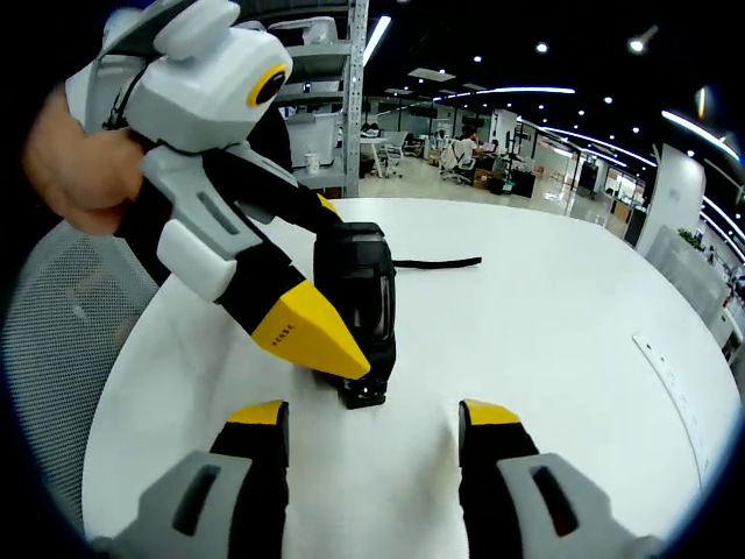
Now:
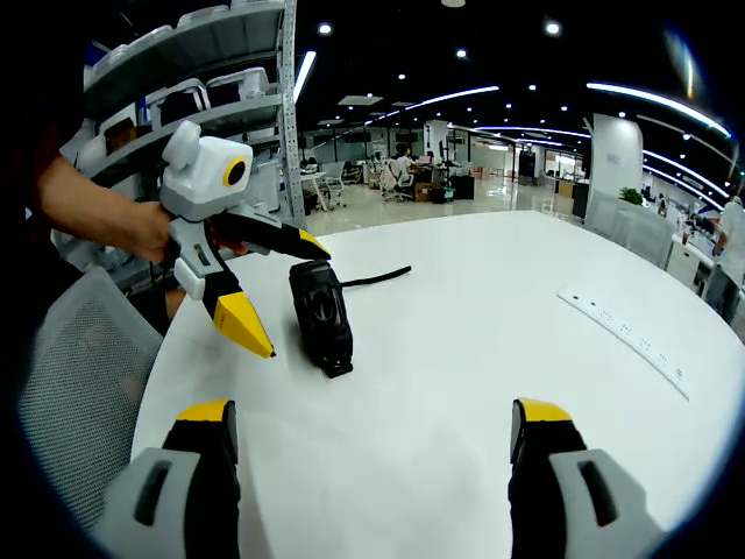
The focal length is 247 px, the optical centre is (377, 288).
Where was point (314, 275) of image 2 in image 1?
[357, 247]
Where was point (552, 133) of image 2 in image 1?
[619, 151]
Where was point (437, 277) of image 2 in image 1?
[509, 281]
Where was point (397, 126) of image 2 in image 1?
[465, 108]
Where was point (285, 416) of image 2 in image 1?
hidden
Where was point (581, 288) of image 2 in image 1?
[652, 336]
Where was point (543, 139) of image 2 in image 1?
[608, 155]
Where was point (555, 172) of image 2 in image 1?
[614, 192]
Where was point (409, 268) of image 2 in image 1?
[477, 260]
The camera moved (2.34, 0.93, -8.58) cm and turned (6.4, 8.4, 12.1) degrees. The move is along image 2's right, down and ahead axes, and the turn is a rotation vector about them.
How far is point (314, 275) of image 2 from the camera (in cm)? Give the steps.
Same point in image 1: (357, 247)
Lens distortion: small
Corrected for the turn = (357, 247) rotated by (-6.4, -8.4, -12.1) degrees = (315, 283)
Disparity in y = 283 - 275 = 8 px, too small to triangulate
Depth by eye ≈ 21.5 cm
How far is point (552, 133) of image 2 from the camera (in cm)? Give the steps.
Same point in image 1: (619, 151)
Lens distortion: too large to triangulate
Depth by eye ≈ 445.0 cm
